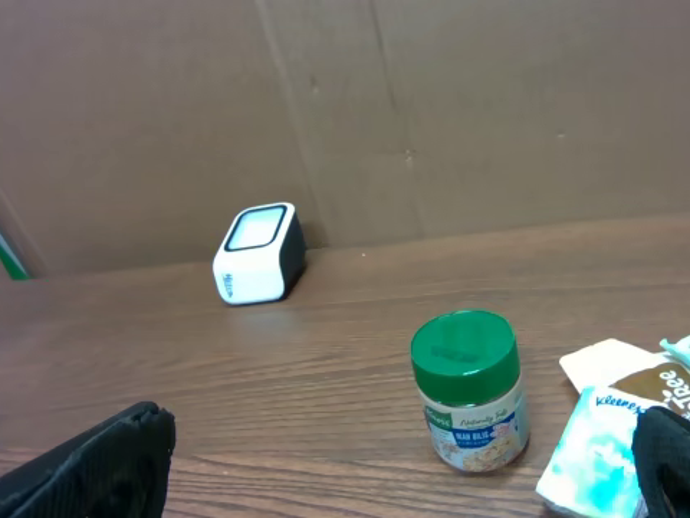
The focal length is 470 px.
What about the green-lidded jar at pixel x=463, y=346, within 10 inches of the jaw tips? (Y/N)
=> Y
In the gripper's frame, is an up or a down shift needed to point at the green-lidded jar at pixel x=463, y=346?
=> down
